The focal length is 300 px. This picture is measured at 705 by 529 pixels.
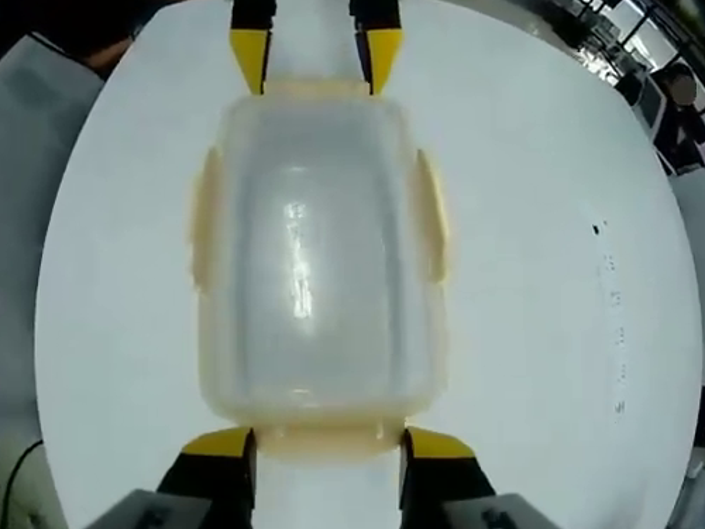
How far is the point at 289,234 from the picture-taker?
20.3cm

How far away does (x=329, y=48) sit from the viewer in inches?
10.77

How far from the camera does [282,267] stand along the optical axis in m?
0.195

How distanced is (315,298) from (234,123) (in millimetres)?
171

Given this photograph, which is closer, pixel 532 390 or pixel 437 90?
pixel 532 390

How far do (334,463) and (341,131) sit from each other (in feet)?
0.837

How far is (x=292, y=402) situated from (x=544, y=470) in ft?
0.793

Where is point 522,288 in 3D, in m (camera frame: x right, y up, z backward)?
(0.144, -0.018, -0.221)

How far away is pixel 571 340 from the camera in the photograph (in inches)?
8.54

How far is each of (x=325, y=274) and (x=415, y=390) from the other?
100 millimetres

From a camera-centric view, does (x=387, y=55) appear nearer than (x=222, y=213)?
Yes

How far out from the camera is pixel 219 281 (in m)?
0.186

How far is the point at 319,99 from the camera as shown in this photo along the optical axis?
244 millimetres

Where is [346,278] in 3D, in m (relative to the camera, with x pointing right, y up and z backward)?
(-0.004, -0.010, -0.200)

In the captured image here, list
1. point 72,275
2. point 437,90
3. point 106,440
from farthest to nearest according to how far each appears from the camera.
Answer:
point 437,90 > point 72,275 > point 106,440

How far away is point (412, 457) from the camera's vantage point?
0.078 meters

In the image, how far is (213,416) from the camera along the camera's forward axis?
0.525ft

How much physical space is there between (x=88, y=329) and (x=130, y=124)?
204 millimetres

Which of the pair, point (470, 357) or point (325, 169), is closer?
point (470, 357)

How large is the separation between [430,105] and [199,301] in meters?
0.277

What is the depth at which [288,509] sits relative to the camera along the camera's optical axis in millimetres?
148

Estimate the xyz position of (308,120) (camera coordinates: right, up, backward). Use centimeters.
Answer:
(-3.6, 12.7, -23.6)

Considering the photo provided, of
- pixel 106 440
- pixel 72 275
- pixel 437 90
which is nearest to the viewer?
pixel 106 440
